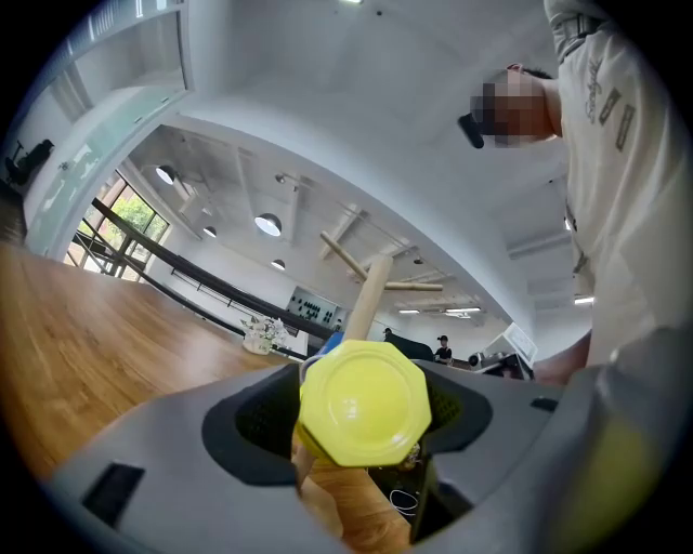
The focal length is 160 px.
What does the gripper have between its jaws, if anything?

It's holding a yellow object with a flat, many-sided end, which looks like a cup.

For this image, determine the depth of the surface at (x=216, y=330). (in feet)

2.1ft, roughly.

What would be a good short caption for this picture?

Gripper at work in a bright, white-walled room

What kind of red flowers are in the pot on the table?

The flowers on the table are white, not red.

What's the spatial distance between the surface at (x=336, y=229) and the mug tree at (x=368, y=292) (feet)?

Somewhere around 16.1ft.

